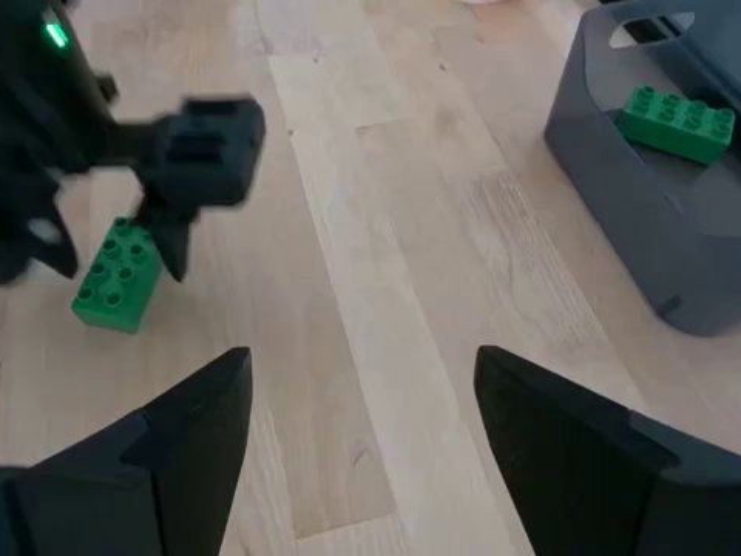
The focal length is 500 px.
If the robot turned its wrist camera as little as possible so that the grey bin at pixel x=710, y=263 just slipped out of view, would it turn left or right?
left
Which side edge of the image is the grey bin at pixel x=710, y=263 not close to, left or right?
left
If you were aiming the camera, would you swing it left or right to put the green block at pixel x=124, y=271 dead centre?
left
Where should a text box go to avoid covering the green block at pixel x=124, y=271, left or right?
right
